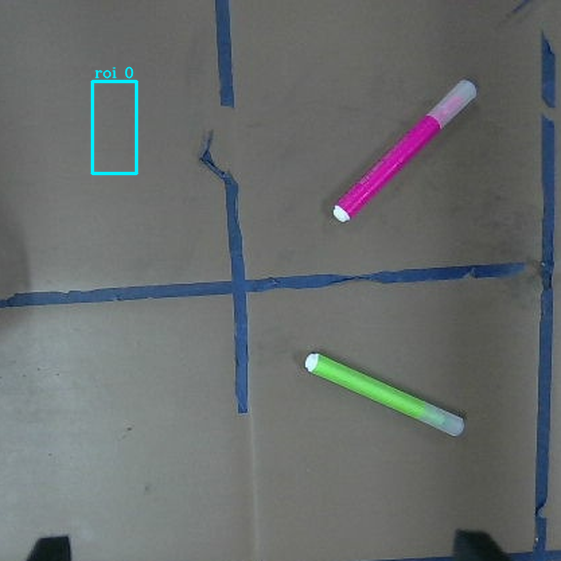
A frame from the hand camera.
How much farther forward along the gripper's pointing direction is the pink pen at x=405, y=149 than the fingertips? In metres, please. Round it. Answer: around 0.31m
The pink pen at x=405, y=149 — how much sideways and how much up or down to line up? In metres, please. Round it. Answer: right 0.13m, up 0.16m
